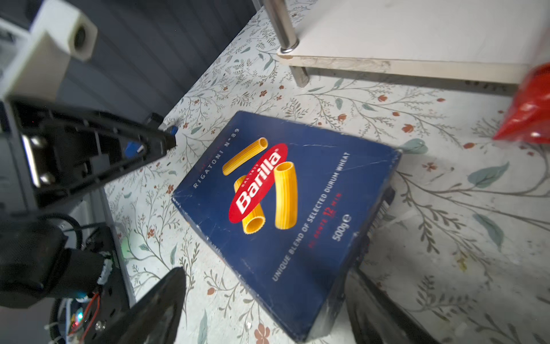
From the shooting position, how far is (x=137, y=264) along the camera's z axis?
1.010ft

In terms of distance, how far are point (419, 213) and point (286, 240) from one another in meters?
0.130

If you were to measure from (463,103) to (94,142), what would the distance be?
346 mm

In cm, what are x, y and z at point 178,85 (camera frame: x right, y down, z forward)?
(-26.4, -23.6, 59.1)

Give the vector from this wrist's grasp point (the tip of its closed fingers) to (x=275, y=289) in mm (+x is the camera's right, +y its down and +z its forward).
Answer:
(8, 26, 35)

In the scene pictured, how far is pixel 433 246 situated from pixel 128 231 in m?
0.444

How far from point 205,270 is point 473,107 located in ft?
1.138

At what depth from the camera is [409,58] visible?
7.21 inches

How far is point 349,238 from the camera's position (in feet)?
0.408

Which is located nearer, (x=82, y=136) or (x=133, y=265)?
(x=82, y=136)

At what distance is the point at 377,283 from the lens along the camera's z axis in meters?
0.166

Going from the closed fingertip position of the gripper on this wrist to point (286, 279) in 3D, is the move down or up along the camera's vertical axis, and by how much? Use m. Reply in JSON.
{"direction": "down", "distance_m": 0.020}

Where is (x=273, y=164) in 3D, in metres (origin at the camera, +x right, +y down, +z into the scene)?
(0.008, -0.003, 0.189)

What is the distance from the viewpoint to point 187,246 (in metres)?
0.279

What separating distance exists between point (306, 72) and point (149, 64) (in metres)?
0.447

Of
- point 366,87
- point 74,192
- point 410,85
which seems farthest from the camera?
point 366,87

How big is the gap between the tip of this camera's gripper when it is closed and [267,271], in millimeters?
48

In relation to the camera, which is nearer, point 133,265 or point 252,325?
point 252,325

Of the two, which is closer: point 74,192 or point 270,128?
point 74,192

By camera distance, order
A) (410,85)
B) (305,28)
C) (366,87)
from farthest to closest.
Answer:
1. (305,28)
2. (366,87)
3. (410,85)

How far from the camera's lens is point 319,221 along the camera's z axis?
0.140 meters

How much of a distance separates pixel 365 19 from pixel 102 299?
523 mm

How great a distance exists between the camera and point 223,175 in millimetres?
216

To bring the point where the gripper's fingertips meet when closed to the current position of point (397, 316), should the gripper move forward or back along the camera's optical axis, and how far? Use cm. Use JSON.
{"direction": "back", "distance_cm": 2.9}

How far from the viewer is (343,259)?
120 mm

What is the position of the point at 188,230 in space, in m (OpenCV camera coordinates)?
(-0.117, 0.089, 0.294)

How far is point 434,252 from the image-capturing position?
0.158 meters
